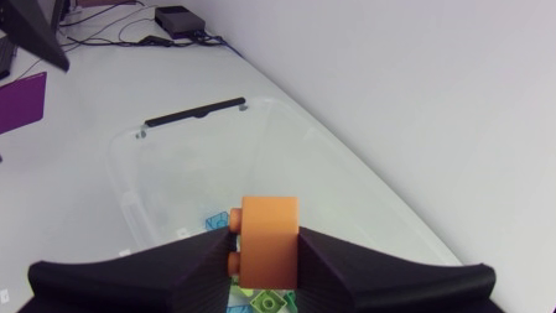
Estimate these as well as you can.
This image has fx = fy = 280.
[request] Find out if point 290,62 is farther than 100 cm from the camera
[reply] no
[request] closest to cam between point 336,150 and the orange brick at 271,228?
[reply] the orange brick at 271,228
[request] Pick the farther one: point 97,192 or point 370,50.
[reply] point 370,50
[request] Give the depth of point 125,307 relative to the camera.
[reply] 3.3 cm
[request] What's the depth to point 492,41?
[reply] 30.3 cm
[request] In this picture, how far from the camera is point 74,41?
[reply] 69.9 cm
